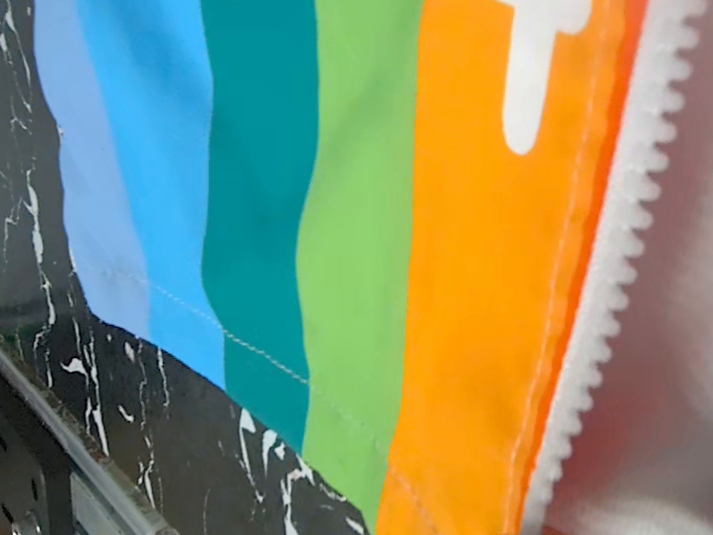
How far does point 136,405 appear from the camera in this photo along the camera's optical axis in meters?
0.263

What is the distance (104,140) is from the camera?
0.214 meters

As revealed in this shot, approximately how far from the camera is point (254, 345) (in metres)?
0.176

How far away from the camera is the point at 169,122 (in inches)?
7.17

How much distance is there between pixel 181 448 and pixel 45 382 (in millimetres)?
112

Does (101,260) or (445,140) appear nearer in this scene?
(445,140)

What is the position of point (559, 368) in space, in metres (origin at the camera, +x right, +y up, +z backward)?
(0.030, -0.014, -0.097)

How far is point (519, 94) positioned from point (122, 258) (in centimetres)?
16.5

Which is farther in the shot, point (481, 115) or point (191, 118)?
point (191, 118)

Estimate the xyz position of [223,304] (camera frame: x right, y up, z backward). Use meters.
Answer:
(-0.030, -0.008, -0.184)

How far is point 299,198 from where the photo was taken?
14.4 centimetres

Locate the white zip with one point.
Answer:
(651,167)

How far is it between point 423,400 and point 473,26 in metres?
0.063

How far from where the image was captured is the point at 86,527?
1.090 feet

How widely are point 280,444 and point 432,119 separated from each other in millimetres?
115

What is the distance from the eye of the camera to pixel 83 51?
20.9cm

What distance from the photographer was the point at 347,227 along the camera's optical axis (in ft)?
0.434

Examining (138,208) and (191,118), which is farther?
(138,208)
